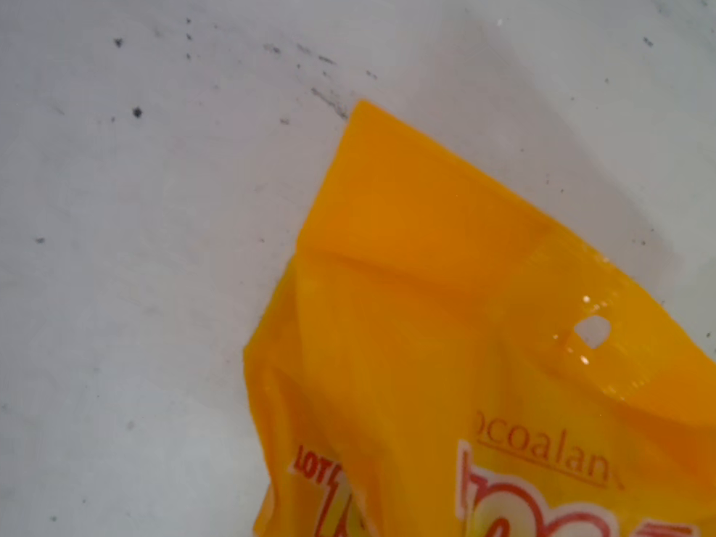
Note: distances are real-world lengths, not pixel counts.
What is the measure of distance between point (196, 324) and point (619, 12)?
163 mm

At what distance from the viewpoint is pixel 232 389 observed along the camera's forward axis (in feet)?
0.447

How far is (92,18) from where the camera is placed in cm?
14.1

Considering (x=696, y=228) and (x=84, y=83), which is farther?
(x=696, y=228)

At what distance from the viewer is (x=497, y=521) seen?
0.309 ft

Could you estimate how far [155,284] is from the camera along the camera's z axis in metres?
0.136

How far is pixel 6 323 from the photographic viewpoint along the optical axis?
0.131m

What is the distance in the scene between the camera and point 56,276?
5.25 inches

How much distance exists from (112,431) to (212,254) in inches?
1.94

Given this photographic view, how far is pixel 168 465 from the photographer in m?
0.132

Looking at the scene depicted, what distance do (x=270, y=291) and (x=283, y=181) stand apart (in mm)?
29

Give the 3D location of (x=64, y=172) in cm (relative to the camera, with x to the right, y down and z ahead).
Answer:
(-7.0, -2.0, 13.6)

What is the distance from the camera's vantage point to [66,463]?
0.423ft

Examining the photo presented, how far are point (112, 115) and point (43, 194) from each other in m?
0.025

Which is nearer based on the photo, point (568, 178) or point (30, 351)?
point (30, 351)

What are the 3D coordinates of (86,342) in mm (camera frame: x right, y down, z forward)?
(-67, 19, 133)
